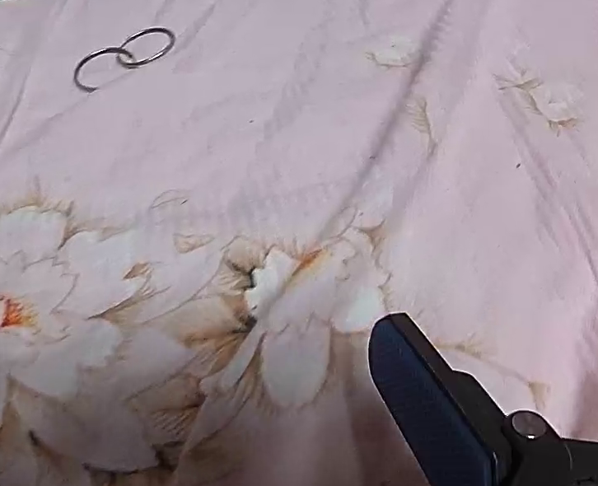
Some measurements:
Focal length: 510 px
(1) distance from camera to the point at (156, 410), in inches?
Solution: approximately 5.3 inches
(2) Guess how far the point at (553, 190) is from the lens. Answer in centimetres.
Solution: approximately 17.3 centimetres
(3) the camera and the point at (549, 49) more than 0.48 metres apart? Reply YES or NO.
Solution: NO
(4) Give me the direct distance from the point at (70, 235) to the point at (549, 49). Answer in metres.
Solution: approximately 0.227 metres
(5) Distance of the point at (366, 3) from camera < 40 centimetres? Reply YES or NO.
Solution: YES
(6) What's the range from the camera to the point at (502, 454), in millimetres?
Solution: approximately 74 millimetres
